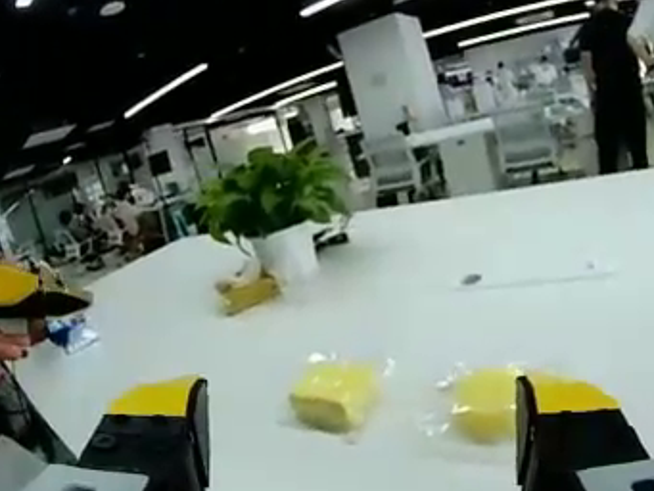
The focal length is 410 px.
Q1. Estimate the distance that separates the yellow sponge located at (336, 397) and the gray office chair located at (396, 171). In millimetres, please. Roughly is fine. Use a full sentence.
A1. Measured point to point, the yellow sponge located at (336, 397) and the gray office chair located at (396, 171) are 3478 mm apart.

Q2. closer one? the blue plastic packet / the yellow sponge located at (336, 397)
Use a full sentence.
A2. Looking at the blue plastic packet and the yellow sponge located at (336, 397), the camera sits closer to the yellow sponge.

